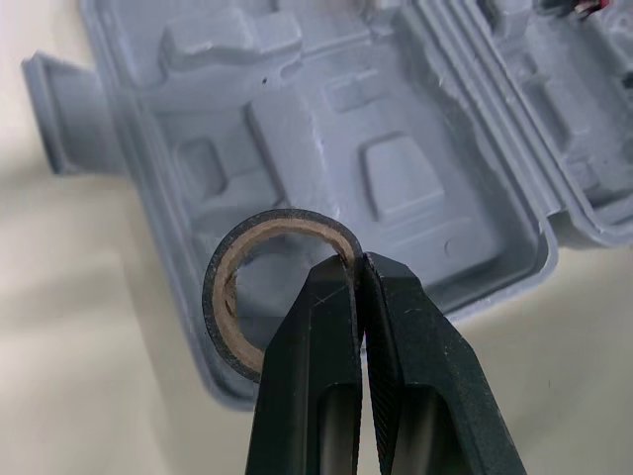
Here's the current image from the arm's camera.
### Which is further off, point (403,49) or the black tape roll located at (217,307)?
Comparing point (403,49) with the black tape roll located at (217,307), the object at greater depth is point (403,49).

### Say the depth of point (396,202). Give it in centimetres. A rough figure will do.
In camera coordinates, point (396,202) has a depth of 14cm.

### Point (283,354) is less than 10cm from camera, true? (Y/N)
Y.

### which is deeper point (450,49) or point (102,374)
Of the pair point (450,49) and point (102,374), the one farther out is point (450,49).

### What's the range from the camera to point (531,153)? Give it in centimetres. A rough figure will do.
The image puts point (531,153) at a depth of 14cm.

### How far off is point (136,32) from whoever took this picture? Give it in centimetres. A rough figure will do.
Point (136,32) lies at roughly 15cm from the camera.

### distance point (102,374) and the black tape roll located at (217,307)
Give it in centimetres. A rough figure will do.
From point (102,374) to the black tape roll located at (217,307) it is 6cm.

